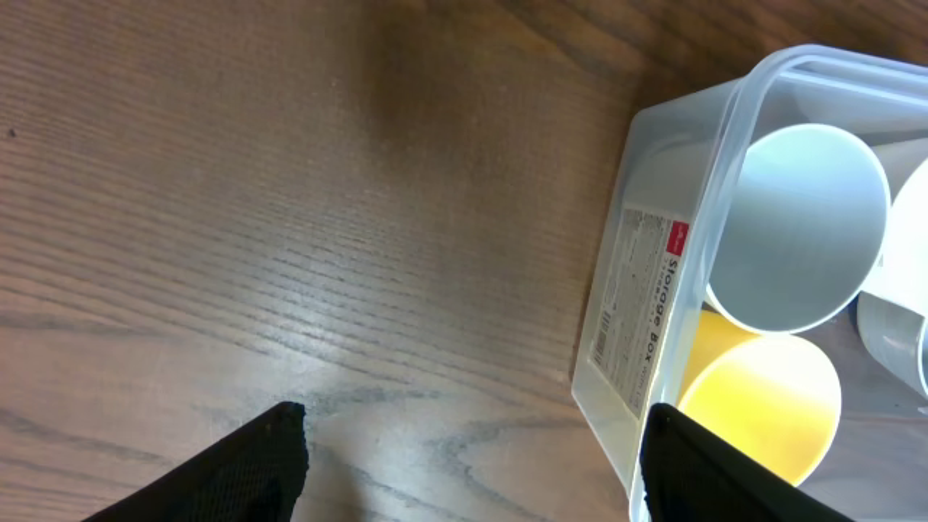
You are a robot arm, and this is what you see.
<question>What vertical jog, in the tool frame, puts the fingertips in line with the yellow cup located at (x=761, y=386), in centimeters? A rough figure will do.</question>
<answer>Down 6cm</answer>
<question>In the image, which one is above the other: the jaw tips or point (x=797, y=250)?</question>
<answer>Point (x=797, y=250)</answer>
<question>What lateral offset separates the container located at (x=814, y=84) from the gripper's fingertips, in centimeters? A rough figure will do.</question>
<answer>Right 11cm</answer>
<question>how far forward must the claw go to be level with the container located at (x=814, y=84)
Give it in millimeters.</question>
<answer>92mm</answer>
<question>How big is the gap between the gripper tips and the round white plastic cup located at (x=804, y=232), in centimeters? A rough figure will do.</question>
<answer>19cm</answer>
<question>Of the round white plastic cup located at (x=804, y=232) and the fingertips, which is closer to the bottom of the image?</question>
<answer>The fingertips</answer>
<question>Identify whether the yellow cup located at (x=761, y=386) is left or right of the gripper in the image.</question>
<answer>Right</answer>
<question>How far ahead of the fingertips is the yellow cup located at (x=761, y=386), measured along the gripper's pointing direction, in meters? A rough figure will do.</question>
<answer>0.08m</answer>
